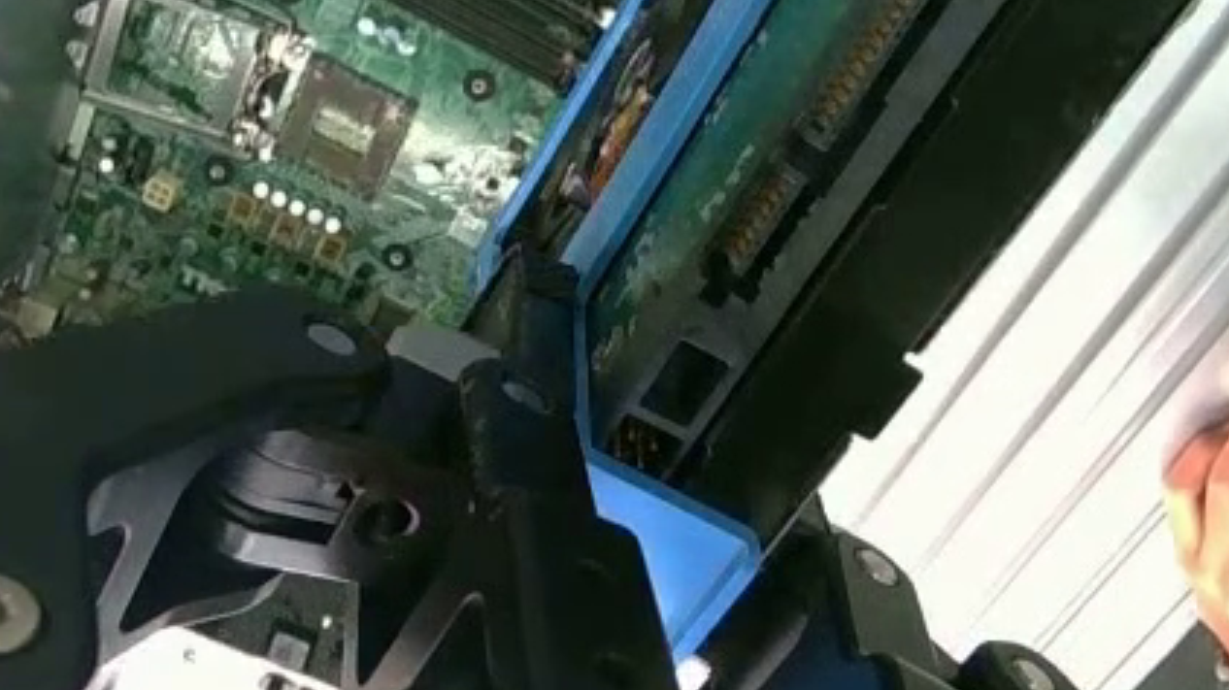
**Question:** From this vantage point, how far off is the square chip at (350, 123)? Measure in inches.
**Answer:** 17 in

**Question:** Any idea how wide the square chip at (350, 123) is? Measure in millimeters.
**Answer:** 41 mm

